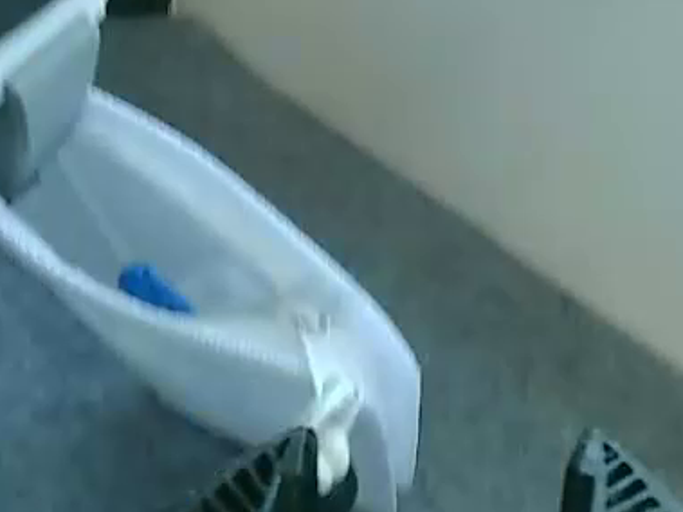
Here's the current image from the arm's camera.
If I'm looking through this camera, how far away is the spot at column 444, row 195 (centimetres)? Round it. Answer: Looks like 58 cm.
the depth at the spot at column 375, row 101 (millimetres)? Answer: The depth is 600 mm.
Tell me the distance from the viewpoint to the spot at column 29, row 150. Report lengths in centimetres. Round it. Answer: I'd say 17 cm.
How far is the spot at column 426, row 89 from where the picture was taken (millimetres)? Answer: 562 mm, roughly.
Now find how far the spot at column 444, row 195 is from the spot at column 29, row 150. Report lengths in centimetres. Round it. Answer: They're about 43 cm apart.
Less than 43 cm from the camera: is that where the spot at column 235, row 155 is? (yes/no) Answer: No.
